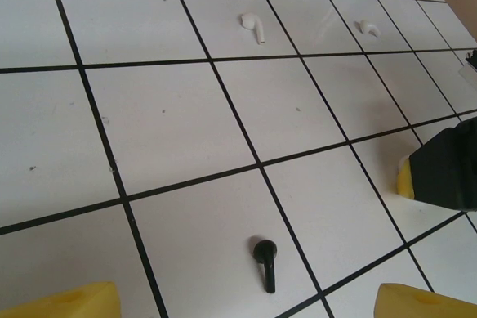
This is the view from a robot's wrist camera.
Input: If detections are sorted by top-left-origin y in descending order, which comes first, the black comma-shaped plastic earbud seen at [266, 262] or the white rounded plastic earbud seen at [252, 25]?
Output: The black comma-shaped plastic earbud
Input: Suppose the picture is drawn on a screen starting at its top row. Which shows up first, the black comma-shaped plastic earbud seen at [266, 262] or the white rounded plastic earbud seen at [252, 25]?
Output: The white rounded plastic earbud
